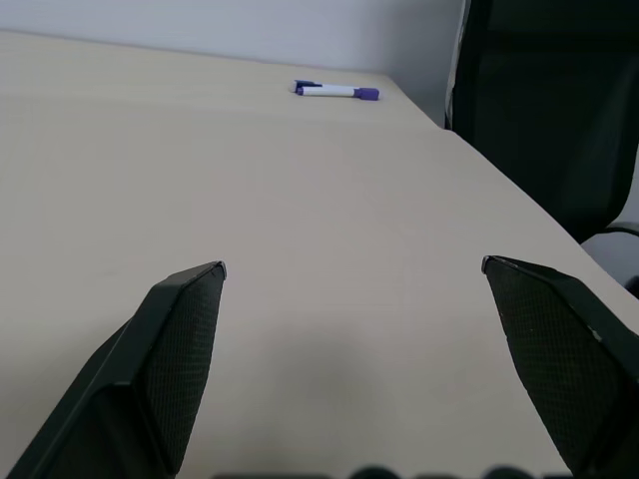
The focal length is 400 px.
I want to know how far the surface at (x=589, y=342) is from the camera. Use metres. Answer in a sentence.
The scene depth at the surface at (x=589, y=342) is 0.066 m.
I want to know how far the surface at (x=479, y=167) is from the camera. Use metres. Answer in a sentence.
The scene depth at the surface at (x=479, y=167) is 0.407 m.
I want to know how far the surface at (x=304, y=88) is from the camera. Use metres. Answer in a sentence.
The scene depth at the surface at (x=304, y=88) is 0.512 m.
